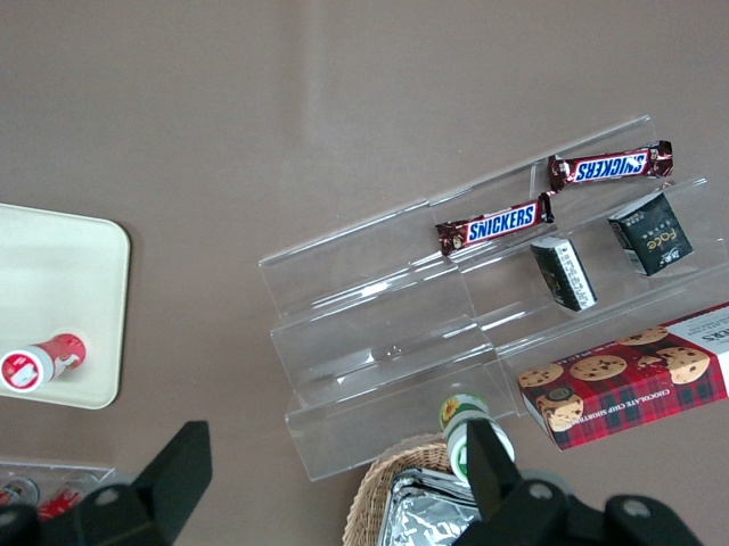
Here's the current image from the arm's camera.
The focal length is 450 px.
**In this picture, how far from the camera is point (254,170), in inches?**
It's roughly 22.6 inches from the lens.

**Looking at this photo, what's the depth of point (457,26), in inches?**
Roughly 21.6 inches from the viewpoint.

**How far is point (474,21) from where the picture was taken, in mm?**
About 548 millimeters.

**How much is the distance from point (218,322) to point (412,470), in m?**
I'd say 0.313 meters.

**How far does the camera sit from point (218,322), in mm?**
600 millimeters from the camera.

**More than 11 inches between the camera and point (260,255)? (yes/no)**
yes

